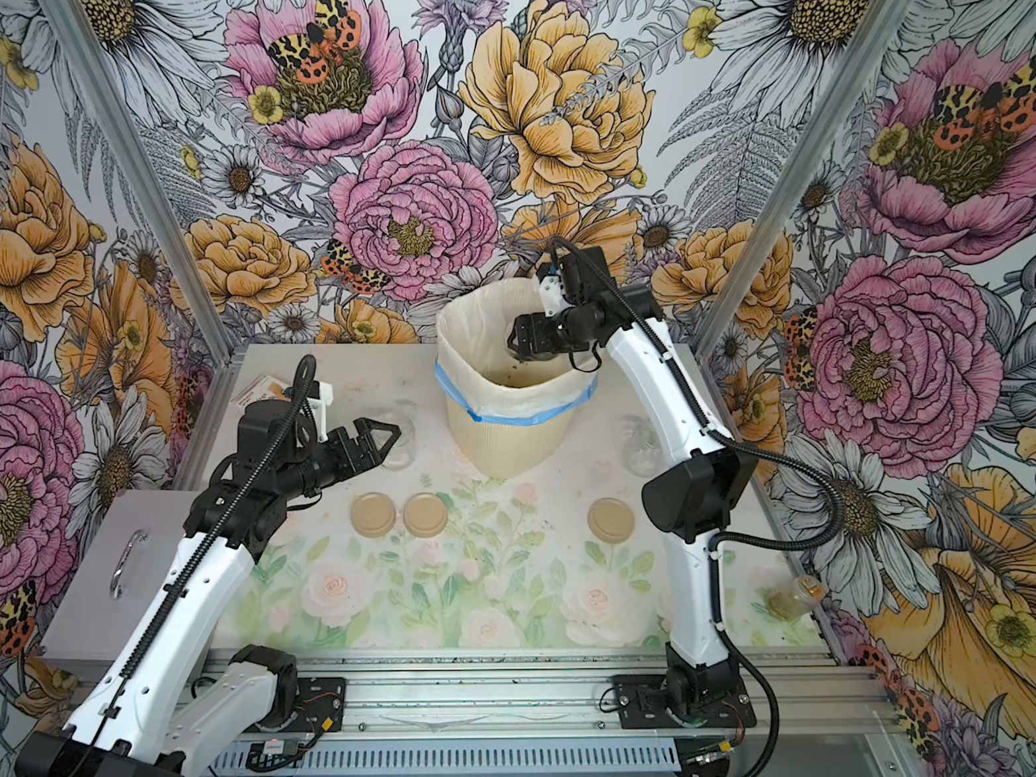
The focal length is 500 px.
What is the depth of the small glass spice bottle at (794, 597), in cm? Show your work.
Edge pixels: (766, 611), (823, 583)
Actual size: about 9.8 cm
Size in pixels = sqrt((823 - 766)^2 + (611 - 583)^2) = 64 px
Distance = focal length * actual size / size in pixels = 500 * 9.8 / 64 = 76.6 cm
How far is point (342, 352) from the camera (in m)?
1.26
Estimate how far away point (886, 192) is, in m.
0.76
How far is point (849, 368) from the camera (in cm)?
83.0
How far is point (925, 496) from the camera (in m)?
0.70
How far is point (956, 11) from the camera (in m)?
0.66
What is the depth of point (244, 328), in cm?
123.3
